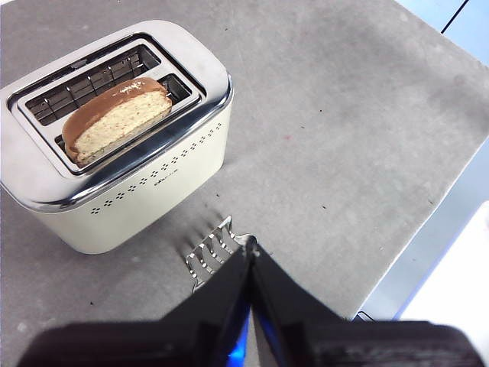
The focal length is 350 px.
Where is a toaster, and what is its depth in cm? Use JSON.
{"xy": [95, 204], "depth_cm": 33.7}
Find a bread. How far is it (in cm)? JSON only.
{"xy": [118, 114], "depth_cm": 30.4}
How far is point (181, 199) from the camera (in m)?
0.491
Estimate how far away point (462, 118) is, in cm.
65.7
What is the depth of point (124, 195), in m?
0.359
